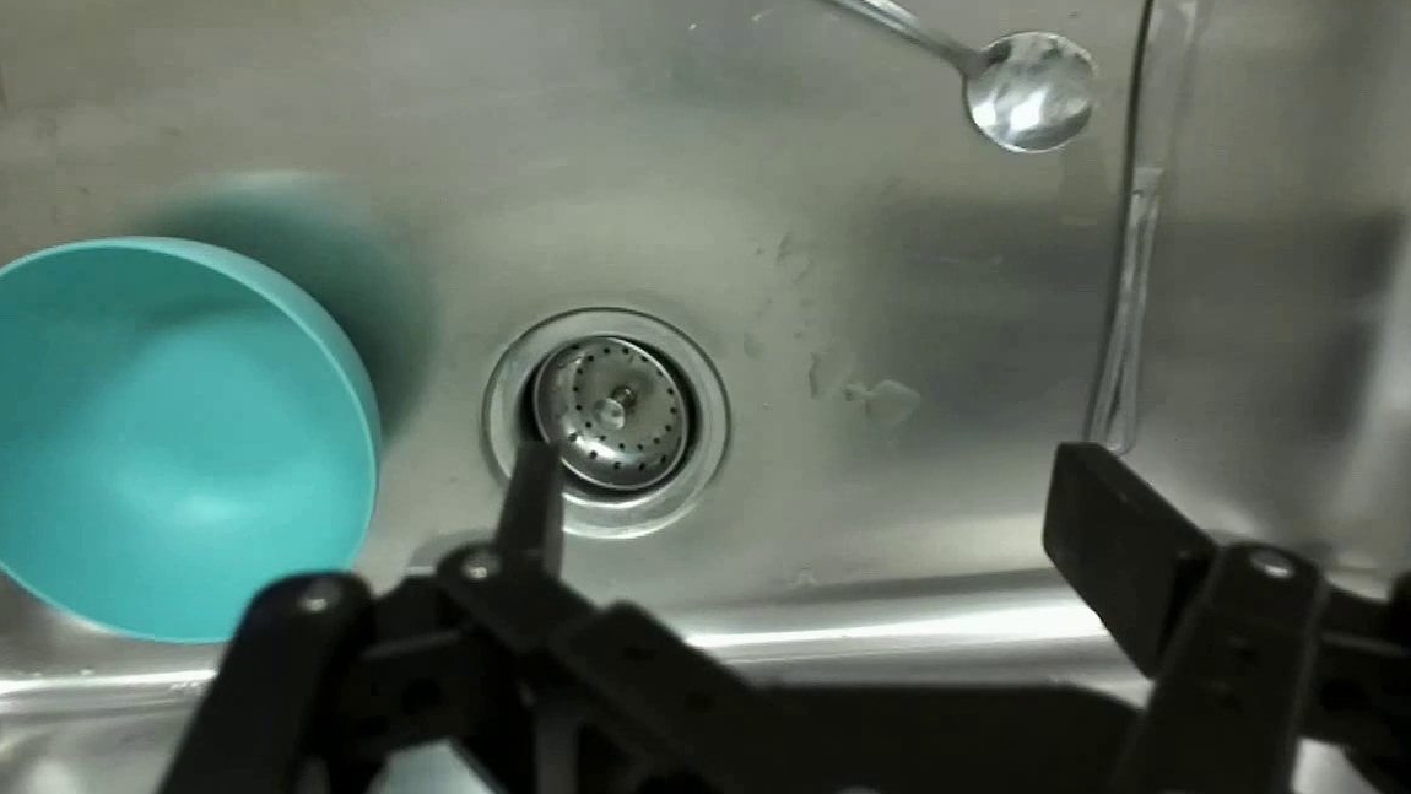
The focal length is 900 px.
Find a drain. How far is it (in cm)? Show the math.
Position in the image: (606, 385)
Edges: (518, 339), (697, 494)
Apparent span = sqrt((697 - 518)^2 + (494 - 339)^2) = 237 px
True span: about 11.4 cm
Depth = focal length * true span / apparent span = 900 * 11.4 / 237 = 43.3 cm
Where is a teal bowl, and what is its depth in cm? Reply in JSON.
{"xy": [153, 416], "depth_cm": 41.1}
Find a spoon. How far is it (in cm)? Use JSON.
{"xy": [1026, 73], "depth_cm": 35.4}
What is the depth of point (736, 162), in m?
0.374
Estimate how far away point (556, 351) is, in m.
0.424
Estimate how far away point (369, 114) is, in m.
0.369
